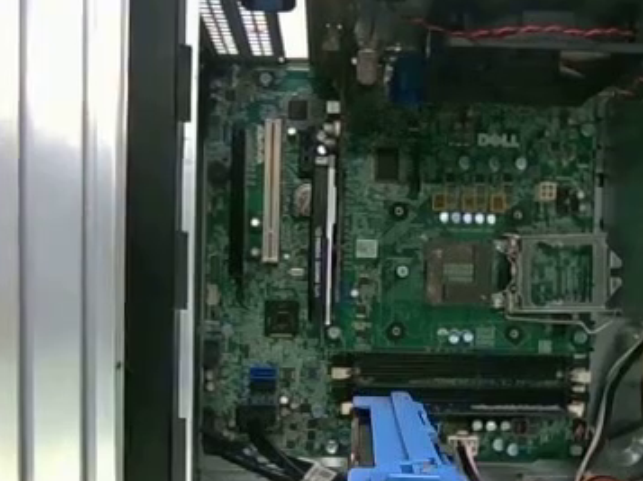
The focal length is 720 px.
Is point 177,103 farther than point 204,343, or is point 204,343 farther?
point 204,343

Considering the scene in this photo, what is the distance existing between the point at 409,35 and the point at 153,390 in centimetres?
22.7

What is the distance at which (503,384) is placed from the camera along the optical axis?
0.435 meters

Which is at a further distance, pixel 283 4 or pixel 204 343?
pixel 204 343

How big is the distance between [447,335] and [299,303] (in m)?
0.094

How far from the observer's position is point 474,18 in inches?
12.52

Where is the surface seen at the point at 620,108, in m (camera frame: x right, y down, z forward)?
(0.182, -0.080, 0.434)

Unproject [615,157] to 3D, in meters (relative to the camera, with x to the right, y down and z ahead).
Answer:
(0.182, -0.051, 0.440)

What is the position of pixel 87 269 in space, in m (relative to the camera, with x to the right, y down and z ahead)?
(-0.150, 0.019, 0.467)

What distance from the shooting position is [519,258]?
44.0 cm

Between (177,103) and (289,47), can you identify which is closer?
(177,103)

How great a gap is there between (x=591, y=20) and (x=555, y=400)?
22.8 cm

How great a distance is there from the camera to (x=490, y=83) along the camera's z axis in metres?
0.362

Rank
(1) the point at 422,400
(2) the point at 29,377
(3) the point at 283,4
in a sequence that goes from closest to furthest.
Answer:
1. (3) the point at 283,4
2. (1) the point at 422,400
3. (2) the point at 29,377

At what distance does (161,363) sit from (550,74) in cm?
22.5

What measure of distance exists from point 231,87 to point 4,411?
252 mm

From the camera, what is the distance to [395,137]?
0.452 meters

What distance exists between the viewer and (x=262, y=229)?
443 mm

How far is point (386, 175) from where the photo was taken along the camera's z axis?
44.9cm

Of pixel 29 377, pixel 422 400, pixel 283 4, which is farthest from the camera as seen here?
pixel 29 377

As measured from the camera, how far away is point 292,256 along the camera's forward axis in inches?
17.54

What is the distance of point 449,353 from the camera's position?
438 millimetres

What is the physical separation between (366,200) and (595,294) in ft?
0.497
